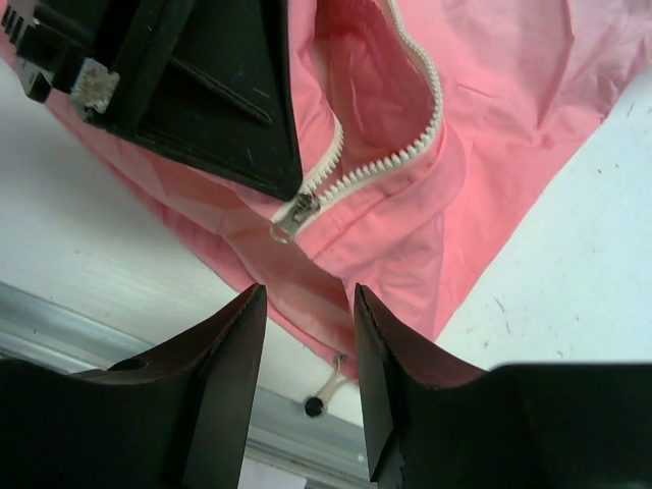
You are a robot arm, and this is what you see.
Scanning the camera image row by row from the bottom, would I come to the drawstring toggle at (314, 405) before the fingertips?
yes
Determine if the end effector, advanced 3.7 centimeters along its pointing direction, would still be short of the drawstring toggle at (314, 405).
no
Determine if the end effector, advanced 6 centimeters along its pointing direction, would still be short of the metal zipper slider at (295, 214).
no
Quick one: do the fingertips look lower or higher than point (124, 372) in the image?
higher
